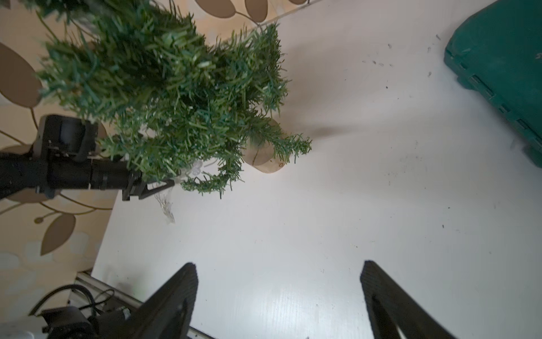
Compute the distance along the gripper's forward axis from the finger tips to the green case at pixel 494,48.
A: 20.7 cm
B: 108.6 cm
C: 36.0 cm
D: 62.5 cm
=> A
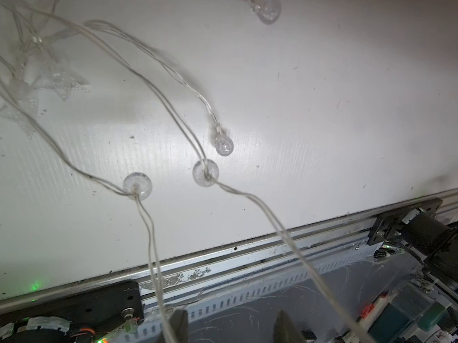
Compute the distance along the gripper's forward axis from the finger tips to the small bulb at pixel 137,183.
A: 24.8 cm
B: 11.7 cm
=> B
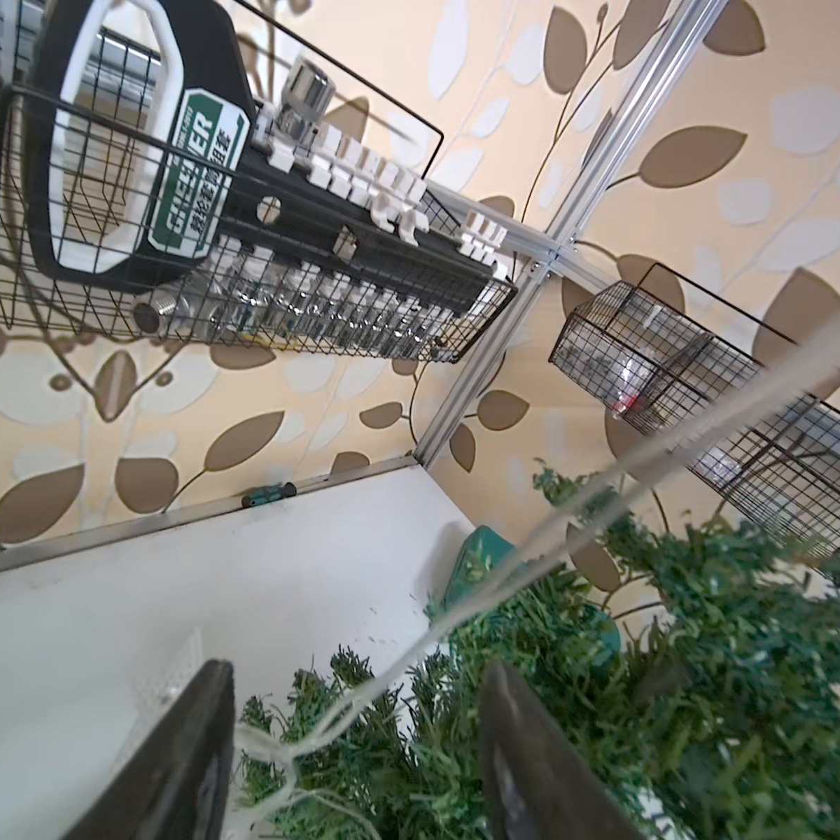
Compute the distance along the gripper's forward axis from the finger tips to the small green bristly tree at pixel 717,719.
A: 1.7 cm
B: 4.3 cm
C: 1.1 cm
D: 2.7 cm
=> D
